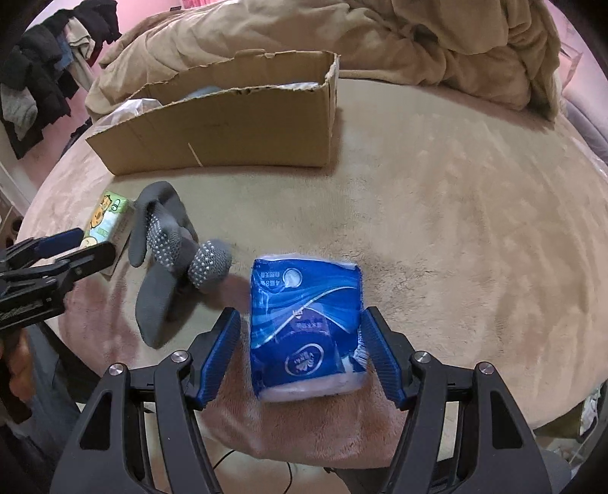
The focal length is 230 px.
If pixels are streamed from the bottom row upward, does the cartoon pack located at (108, 220) arrive before the blue tissue pack located at (306, 334)?
Options: no | yes
no
If this photo were mirrored horizontally, which would appear on the left, the cartoon pack located at (108, 220) or the blue tissue pack located at (306, 334)?
Options: the cartoon pack | the blue tissue pack
the blue tissue pack
If the blue tissue pack located at (306, 334) were nudged slightly to the right from the camera's view, would the blue tissue pack located at (306, 334) and the socks located at (171, 258) end up further apart or closer together?
Options: further apart | closer together
further apart
